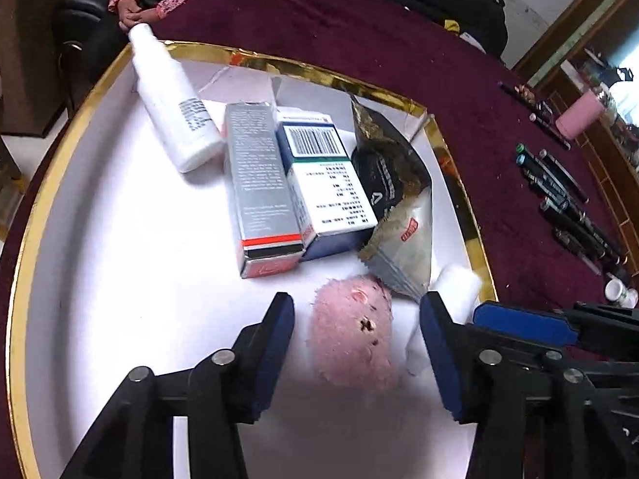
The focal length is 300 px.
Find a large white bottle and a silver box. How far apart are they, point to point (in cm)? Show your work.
Large white bottle: at (173, 110), depth ≈ 13.1 cm
Silver box: at (261, 193), depth ≈ 14.1 cm
Offset across the image ≈ 7.0 cm
Depth offset = 14.1 - 13.1 = 1.0 cm
Straight-line distance = √(offset across the image² + depth offset²) = √(7.0² + 1.0²) = 7.1 cm
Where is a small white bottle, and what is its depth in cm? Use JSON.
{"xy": [455, 284], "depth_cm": 15.7}
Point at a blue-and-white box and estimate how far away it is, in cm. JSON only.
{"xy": [326, 187], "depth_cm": 15.2}
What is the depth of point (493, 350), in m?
0.08
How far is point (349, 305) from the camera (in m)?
0.13
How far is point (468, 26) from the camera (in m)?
1.18
